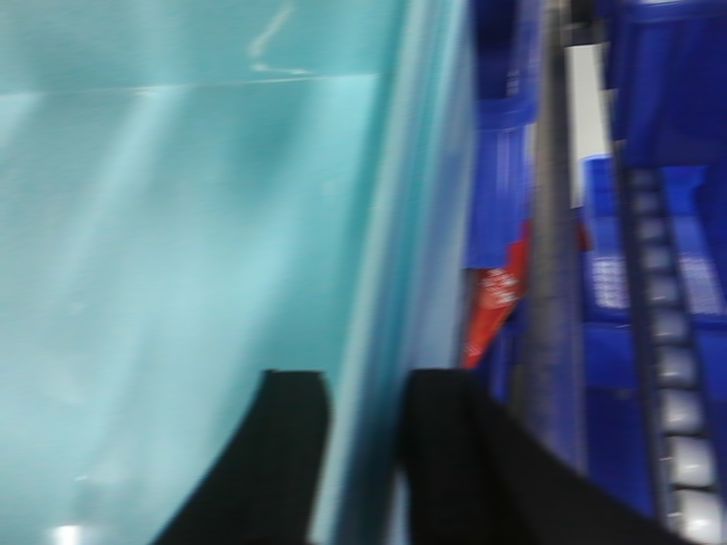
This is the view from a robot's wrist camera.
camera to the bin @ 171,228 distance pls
Depth: 24.1 cm.
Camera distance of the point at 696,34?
Estimated at 40.9 cm.
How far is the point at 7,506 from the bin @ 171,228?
About 12.2 cm apart.
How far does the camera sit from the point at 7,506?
Close to 21.4 cm.
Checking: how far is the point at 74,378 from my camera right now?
The depth is 23.1 cm.
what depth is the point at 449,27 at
16.8 cm, roughly.
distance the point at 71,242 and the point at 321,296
I'd say 11.4 cm.
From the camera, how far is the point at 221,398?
Roughly 21.6 cm from the viewpoint.
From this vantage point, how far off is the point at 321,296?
22.2 cm, roughly.
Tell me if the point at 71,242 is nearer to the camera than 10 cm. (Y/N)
N.
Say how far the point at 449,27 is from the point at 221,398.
Around 15.4 cm, point to point.
